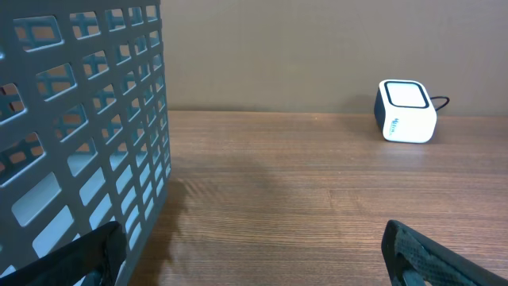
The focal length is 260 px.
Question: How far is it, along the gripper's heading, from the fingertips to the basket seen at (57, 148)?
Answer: 46 mm

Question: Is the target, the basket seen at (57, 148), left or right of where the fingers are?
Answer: left

